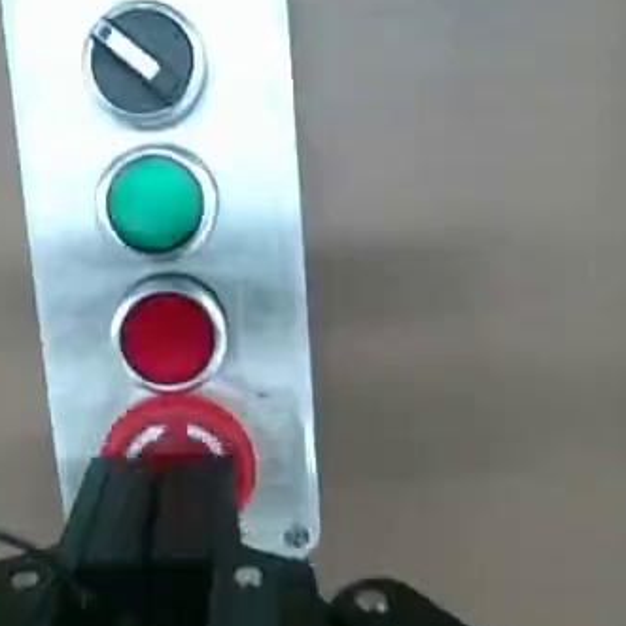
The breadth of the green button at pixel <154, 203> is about 2 centimetres.
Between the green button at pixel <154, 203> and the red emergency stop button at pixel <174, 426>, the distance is 5 centimetres.
